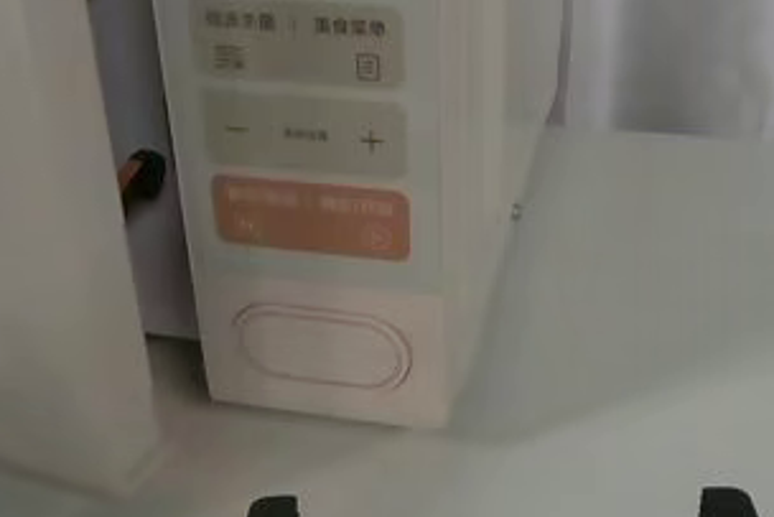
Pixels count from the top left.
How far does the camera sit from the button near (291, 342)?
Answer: Approximately 0.316 meters.
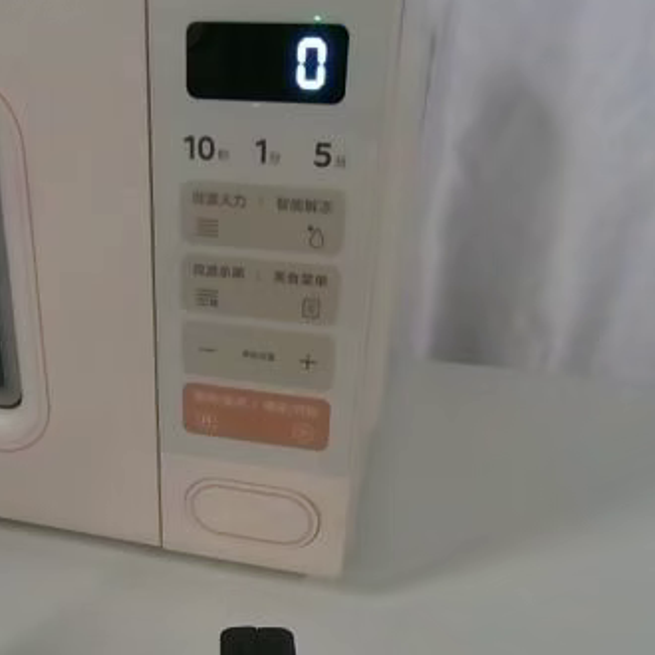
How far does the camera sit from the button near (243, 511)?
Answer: Approximately 0.333 meters.
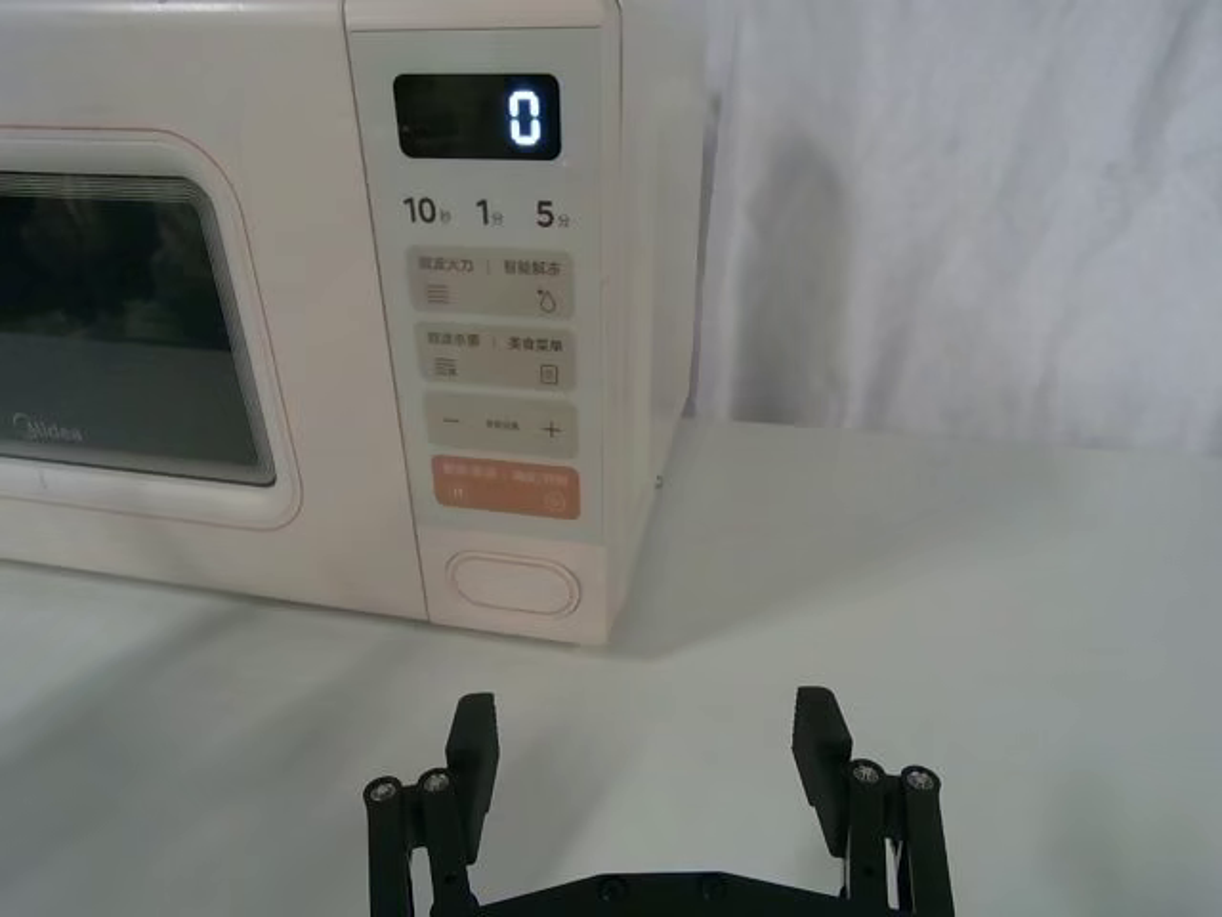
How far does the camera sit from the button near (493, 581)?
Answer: Approximately 0.316 meters.
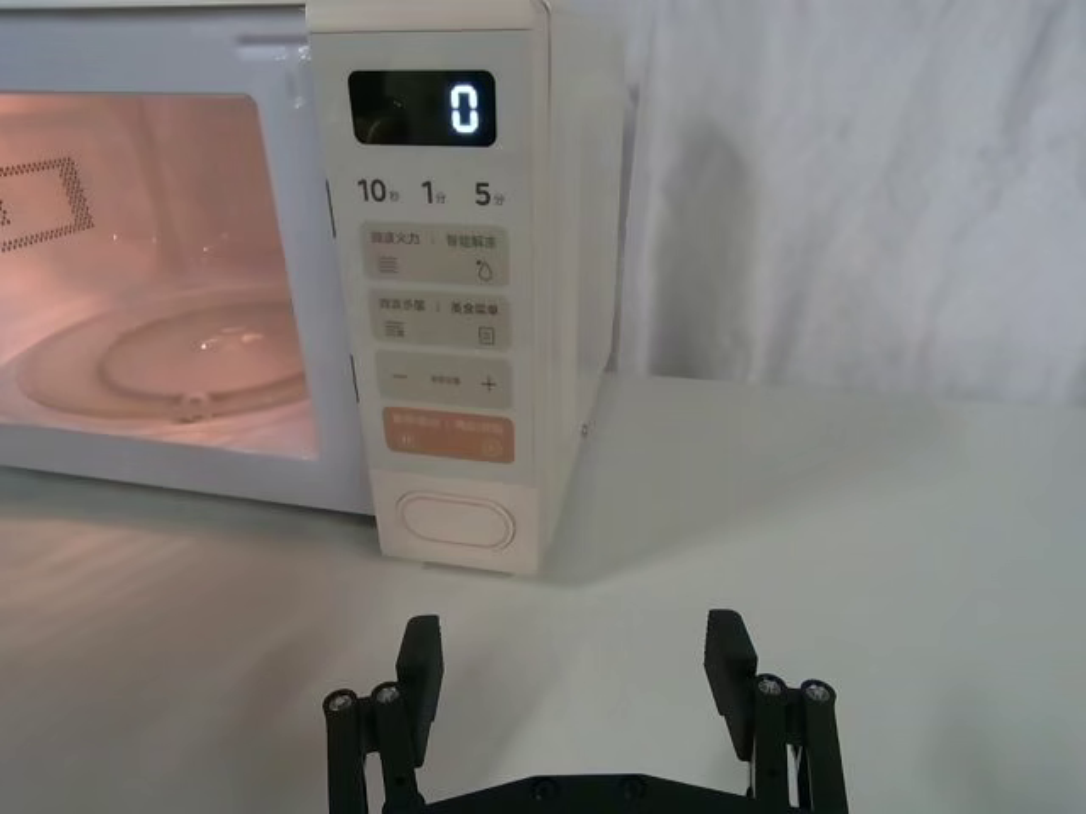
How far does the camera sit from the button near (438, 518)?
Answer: Approximately 0.317 meters.
